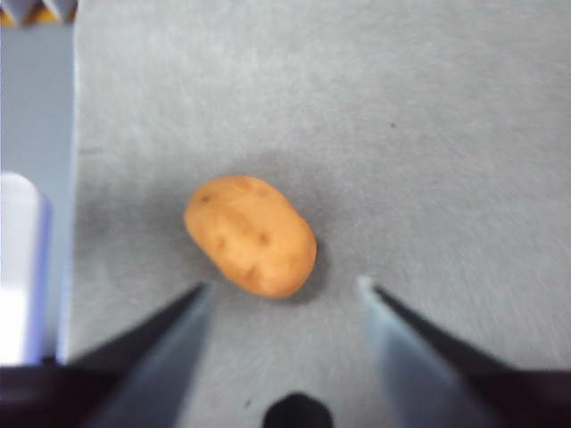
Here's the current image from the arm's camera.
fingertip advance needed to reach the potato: 91 millimeters
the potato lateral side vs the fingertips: left
